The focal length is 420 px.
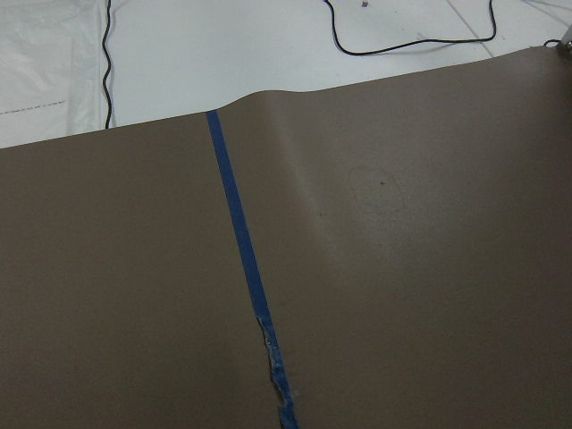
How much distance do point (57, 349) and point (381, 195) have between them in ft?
0.840

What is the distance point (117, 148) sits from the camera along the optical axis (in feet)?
1.165

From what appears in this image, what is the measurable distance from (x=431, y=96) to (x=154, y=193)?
267 mm

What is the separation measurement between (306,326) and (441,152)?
0.634 ft

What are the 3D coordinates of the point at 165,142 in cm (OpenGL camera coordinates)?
(-10.4, 6.4, -35.9)

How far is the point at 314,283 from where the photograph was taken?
0.966 feet

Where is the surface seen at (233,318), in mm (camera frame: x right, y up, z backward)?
(-36, -69, -281)

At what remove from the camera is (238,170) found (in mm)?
345

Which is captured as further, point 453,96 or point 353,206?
point 453,96

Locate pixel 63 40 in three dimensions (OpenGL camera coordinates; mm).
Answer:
(-315, 250, -586)

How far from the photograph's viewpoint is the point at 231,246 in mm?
309

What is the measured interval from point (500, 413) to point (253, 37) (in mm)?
545

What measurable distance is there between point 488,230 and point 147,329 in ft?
0.851

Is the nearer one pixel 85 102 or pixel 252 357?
pixel 252 357

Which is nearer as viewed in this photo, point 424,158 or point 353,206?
point 353,206

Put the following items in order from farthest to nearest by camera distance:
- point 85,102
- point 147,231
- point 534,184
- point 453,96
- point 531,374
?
point 85,102 > point 453,96 > point 534,184 > point 147,231 > point 531,374

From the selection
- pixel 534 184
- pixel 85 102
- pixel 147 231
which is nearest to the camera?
pixel 147 231

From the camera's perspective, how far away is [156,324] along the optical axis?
0.912ft

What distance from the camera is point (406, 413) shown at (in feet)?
0.828

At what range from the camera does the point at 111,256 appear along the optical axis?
303 millimetres

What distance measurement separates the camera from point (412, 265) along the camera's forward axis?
11.93 inches

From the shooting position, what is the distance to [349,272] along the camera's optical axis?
0.983 feet

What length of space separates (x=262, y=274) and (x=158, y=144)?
15.2cm
